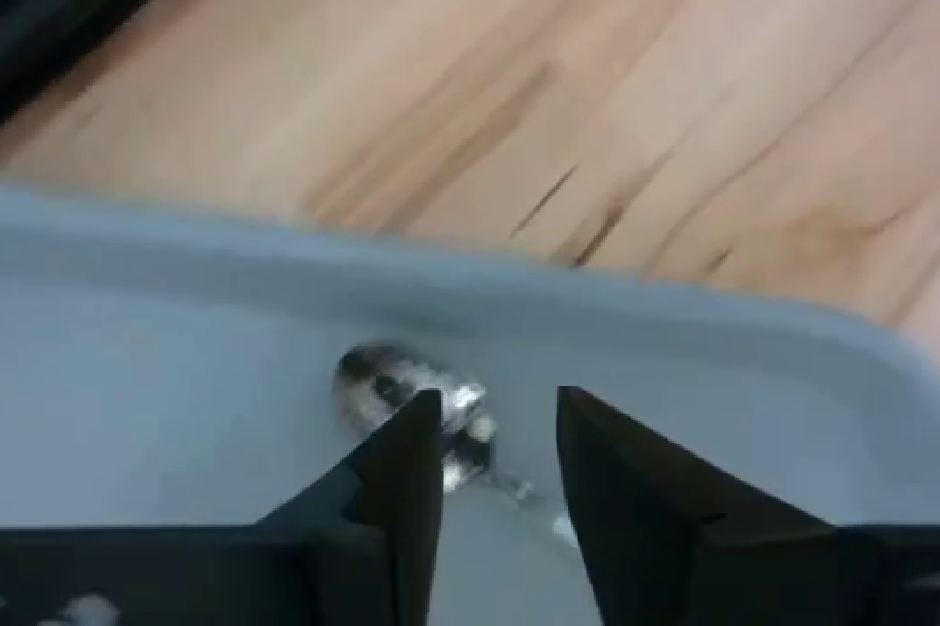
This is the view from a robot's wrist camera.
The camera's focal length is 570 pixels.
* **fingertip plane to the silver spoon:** 4.1 centimetres
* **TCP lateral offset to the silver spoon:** 2.7 centimetres to the left
